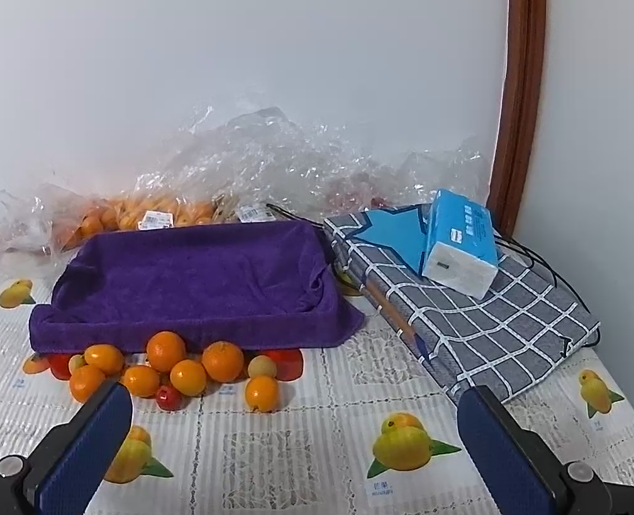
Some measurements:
Question: What distance separates the point at (x=143, y=502) from the camera?
A) 401 millimetres
B) 144 millimetres
C) 241 millimetres
D) 668 millimetres
Answer: C

Question: For this image, is the point at (x=433, y=172) less than 400 millimetres away from the camera?
A) Yes
B) No
Answer: B

Question: Estimate the distance from the camera to the point at (x=126, y=178).
A) 639 millimetres
B) 1346 millimetres
C) 2837 millimetres
D) 303 millimetres
Answer: A

Question: How far does the point at (x=395, y=119) lie from the point of view of this shot?
A) 657 millimetres
B) 1201 millimetres
C) 359 millimetres
Answer: A

Question: Guess how far the point at (x=275, y=177) is from the lens.
A) 144 millimetres
B) 1318 millimetres
C) 630 millimetres
D) 301 millimetres
Answer: C

Question: How distant is the point at (x=275, y=177) from the point at (x=143, y=502)?
A) 828 millimetres
B) 318 millimetres
C) 513 millimetres
D) 197 millimetres
Answer: C

Question: Tell me how far into the scene the point at (x=590, y=419) sits, measured from the camera.
A) 177 millimetres
B) 102 millimetres
C) 307 millimetres
Answer: C

